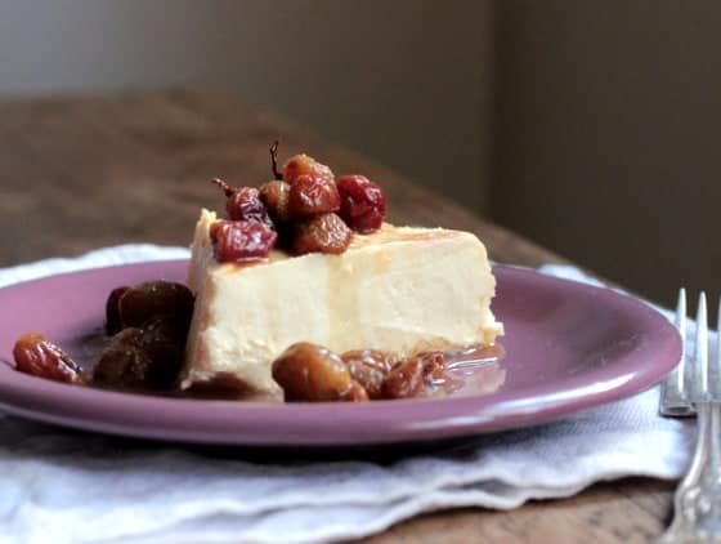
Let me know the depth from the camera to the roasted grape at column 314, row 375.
I'd say 533 mm.
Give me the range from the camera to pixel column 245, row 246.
Roughly 573 mm.
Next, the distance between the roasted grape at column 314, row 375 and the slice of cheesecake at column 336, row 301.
66 mm
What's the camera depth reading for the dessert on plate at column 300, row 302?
The dessert on plate at column 300, row 302 sits about 588 mm away.
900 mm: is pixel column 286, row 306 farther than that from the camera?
No
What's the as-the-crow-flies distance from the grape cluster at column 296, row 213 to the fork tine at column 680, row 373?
Somewhere around 117 mm.
